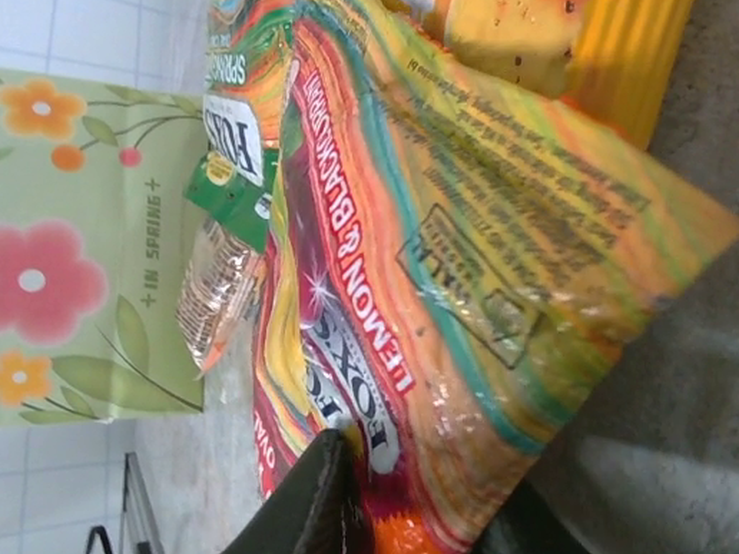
If I'm looking through this camera, how far away is the point at (689, 450)? Depth: 7.5 centimetres.
What distance is the point at (60, 136) from the camera at? I'd say 31.8 centimetres.
what depth is the point at (732, 139) at The camera is 7.0 centimetres from the point at (732, 139).
